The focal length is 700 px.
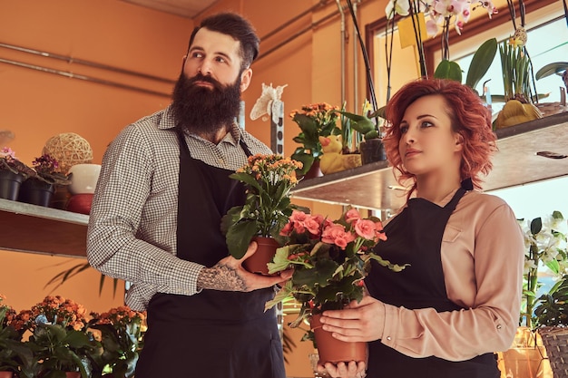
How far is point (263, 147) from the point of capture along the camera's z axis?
2.29 meters

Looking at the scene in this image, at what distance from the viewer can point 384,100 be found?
14.9 ft

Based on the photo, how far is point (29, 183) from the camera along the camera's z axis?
7.82 feet

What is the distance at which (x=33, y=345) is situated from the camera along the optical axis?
2.18 meters

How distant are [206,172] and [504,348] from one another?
0.93 metres

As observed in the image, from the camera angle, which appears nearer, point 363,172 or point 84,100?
point 363,172

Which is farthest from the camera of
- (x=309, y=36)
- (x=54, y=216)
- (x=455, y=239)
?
(x=309, y=36)

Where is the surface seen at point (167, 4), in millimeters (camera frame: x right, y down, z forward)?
(-1049, -1665, 6254)

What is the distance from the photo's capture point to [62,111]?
18.5ft

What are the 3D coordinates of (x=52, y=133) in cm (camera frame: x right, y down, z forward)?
(-185, -44, 555)

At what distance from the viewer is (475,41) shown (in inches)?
163

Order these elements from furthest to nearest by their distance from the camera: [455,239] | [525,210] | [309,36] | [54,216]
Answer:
1. [309,36]
2. [525,210]
3. [54,216]
4. [455,239]

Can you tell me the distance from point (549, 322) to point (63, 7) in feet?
16.1

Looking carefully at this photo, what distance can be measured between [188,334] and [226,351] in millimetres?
107

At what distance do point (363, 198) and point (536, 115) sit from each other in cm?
83

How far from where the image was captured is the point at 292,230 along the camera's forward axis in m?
1.62

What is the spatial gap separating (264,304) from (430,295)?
51 centimetres

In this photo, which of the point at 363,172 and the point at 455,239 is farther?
the point at 363,172

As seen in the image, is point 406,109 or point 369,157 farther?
point 369,157

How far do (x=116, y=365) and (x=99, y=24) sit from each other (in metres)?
4.23

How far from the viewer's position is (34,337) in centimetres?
223

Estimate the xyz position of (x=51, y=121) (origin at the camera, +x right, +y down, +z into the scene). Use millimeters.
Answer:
(-1861, -537, 5559)

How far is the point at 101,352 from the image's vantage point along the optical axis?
237 centimetres
